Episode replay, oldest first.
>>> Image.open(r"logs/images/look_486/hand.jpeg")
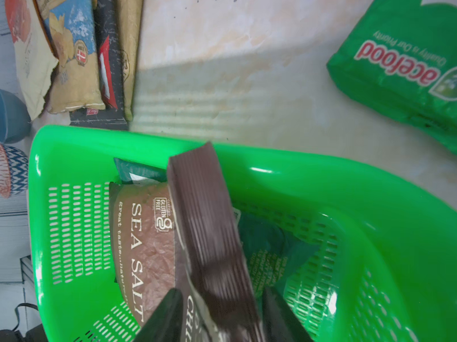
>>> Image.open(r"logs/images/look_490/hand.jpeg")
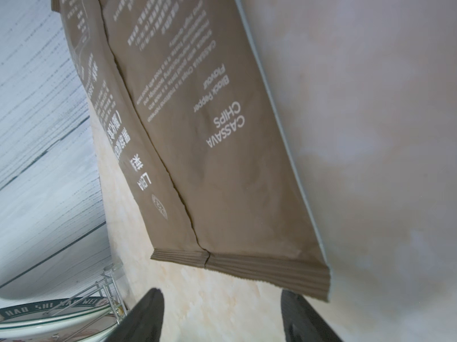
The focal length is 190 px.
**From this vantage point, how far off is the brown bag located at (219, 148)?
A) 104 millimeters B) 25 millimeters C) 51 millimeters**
A) 104 millimeters

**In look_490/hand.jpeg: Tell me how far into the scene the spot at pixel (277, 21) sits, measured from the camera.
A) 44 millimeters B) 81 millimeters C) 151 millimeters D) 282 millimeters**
B) 81 millimeters

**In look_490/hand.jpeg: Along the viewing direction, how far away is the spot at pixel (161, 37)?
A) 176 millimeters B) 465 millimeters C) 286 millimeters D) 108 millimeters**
D) 108 millimeters

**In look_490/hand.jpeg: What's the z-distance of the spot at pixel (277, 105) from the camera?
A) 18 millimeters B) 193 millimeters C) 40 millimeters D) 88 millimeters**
D) 88 millimeters

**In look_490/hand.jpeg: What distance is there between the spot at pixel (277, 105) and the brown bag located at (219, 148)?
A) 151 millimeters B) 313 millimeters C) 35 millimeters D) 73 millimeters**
C) 35 millimeters

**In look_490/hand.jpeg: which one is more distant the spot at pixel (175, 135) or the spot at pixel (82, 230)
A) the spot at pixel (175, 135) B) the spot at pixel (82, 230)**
B) the spot at pixel (82, 230)

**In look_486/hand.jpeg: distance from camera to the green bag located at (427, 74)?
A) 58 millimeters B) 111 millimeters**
B) 111 millimeters

